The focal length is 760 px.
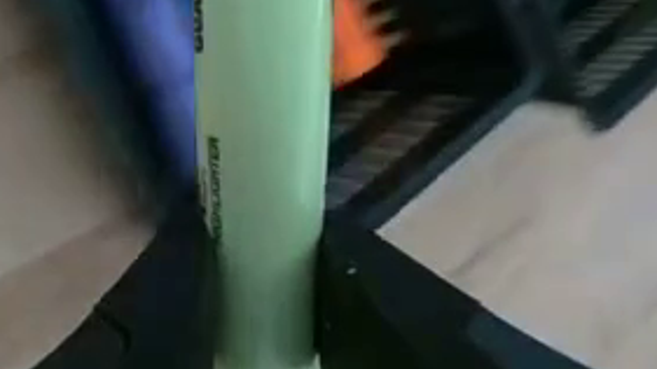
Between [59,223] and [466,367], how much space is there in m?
0.132

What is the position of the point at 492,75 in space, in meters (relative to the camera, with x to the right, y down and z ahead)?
(0.040, -0.028, 0.202)

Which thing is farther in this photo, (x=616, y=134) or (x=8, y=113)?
(x=616, y=134)

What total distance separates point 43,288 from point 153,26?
0.067m

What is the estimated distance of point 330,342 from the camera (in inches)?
3.61

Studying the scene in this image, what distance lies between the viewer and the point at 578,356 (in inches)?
11.80

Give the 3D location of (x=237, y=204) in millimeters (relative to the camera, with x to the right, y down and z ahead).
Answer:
(-11, 2, 86)

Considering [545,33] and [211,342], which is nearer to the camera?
[211,342]

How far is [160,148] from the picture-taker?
185mm

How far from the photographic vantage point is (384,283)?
84 mm

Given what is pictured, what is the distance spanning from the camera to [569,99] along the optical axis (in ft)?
0.691

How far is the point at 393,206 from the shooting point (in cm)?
17.7

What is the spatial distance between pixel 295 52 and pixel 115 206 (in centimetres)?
11.7

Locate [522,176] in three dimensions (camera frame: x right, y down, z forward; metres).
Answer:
(0.065, -0.004, 0.280)

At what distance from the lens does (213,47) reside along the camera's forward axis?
0.263ft

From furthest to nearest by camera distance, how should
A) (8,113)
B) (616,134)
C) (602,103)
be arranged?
1. (616,134)
2. (602,103)
3. (8,113)

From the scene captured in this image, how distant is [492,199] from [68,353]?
0.219 meters

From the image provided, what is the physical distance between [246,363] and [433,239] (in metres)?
0.167

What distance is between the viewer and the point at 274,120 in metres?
0.082

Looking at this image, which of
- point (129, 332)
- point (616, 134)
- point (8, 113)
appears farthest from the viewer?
point (616, 134)

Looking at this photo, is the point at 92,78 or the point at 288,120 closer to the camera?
the point at 288,120

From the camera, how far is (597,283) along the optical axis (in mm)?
306
